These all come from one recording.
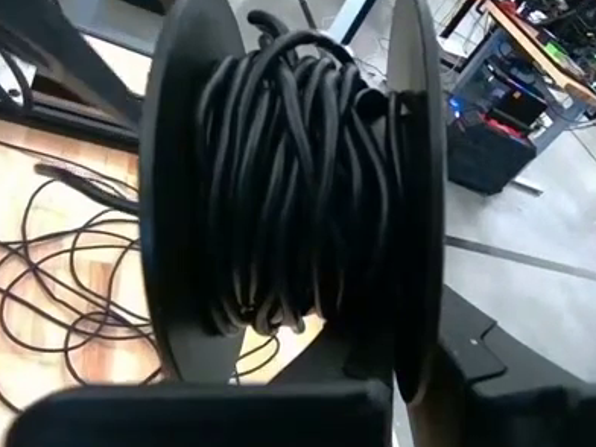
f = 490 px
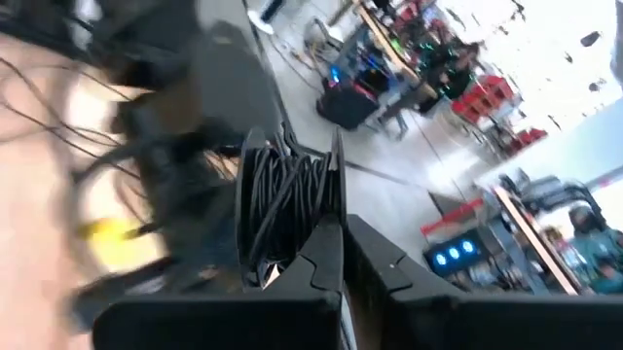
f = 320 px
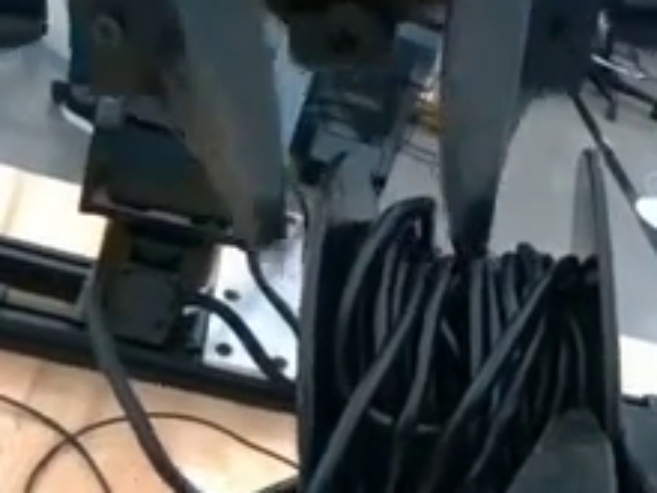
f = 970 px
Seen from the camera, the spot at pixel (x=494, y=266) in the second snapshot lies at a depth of 3.07 m.
